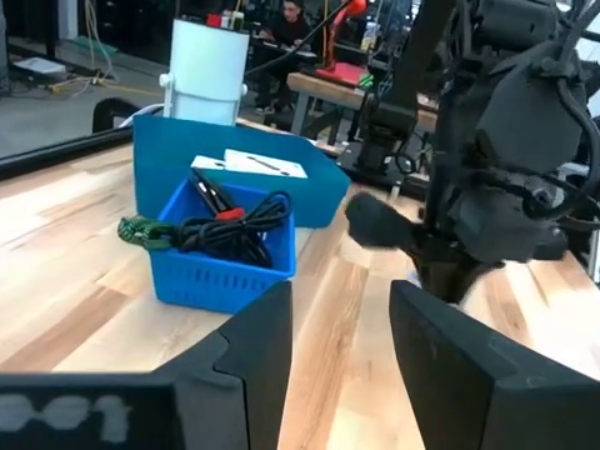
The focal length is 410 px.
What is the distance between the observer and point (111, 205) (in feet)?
1.481

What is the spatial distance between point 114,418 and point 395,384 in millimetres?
303

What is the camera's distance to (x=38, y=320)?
0.930 ft

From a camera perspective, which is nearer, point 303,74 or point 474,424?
point 474,424

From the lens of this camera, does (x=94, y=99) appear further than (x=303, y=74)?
Yes

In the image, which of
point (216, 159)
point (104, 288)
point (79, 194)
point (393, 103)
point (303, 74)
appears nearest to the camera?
point (104, 288)

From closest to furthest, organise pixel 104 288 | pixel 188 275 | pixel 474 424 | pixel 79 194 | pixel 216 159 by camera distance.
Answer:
pixel 474 424
pixel 188 275
pixel 104 288
pixel 79 194
pixel 216 159

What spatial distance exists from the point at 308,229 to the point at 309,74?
1753 millimetres

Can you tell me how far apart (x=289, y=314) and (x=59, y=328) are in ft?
0.844

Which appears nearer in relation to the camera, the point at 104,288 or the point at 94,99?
the point at 104,288

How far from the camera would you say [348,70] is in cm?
237.5

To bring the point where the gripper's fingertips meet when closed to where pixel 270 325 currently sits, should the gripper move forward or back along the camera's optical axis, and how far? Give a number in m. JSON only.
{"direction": "back", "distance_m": 0.031}

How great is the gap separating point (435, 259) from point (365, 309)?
0.286 ft

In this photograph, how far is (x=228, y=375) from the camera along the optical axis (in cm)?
5.9

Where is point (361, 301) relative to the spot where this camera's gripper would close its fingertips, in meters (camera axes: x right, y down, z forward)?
(0.048, 0.055, 0.286)

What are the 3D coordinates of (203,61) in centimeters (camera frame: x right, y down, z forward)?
(-13.2, -22.2, 55.5)

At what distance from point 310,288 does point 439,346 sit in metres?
0.325

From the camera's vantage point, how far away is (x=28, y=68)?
140.05 inches

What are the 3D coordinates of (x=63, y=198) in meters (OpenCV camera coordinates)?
(-0.256, -0.029, 0.441)

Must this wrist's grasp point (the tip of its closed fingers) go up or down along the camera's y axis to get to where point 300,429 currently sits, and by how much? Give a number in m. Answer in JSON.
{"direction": "down", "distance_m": 0.109}

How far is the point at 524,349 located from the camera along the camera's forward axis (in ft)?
0.220

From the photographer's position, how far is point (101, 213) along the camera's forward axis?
1.411 feet

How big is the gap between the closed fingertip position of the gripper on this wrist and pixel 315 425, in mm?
185

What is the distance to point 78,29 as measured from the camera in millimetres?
4895

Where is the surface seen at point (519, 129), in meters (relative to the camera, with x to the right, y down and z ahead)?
(0.135, -0.059, 0.245)

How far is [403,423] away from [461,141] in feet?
0.671

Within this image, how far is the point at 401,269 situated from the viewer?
47.7cm
